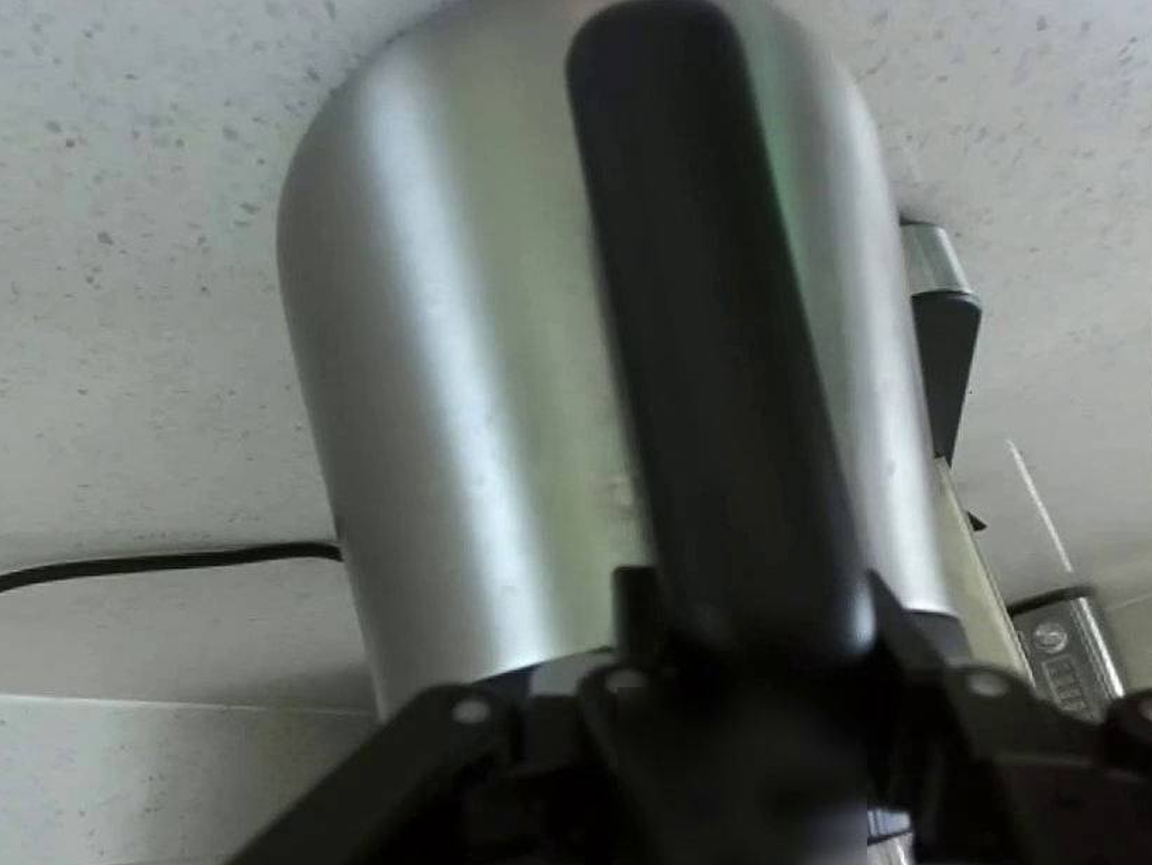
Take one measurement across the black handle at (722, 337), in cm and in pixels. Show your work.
Real span ≈ 2.9 cm
Endpoints: (615, 363), (808, 318)
Span in the image = √((808 - 615)² + (363 - 318)²) = 198 px
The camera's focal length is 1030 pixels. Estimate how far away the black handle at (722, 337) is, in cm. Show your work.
Distance from the camera = focal length × real span / span in the image = 1030 × 2.9 / 198 = 15.1 cm
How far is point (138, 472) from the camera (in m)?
0.387
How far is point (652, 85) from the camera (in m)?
0.152
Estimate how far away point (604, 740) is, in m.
0.113
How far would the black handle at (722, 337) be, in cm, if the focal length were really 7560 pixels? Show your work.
Distance from the camera = focal length × real span / span in the image = 7560 × 2.9 / 198 = 110.7 cm
